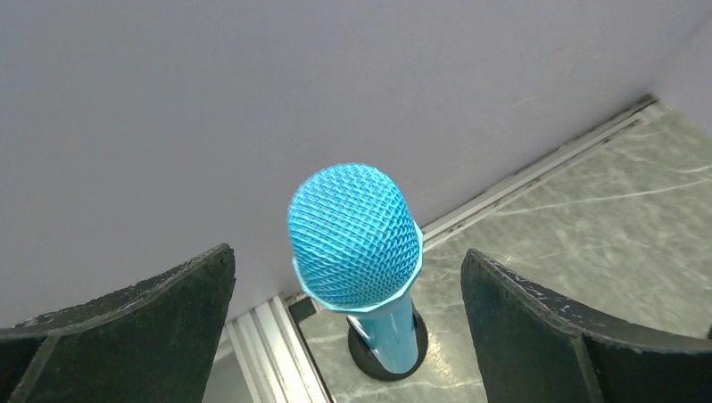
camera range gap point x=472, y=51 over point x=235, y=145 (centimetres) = 4.5
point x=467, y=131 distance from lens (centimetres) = 44.2
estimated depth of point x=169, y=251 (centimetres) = 34.9
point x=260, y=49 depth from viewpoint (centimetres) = 23.3
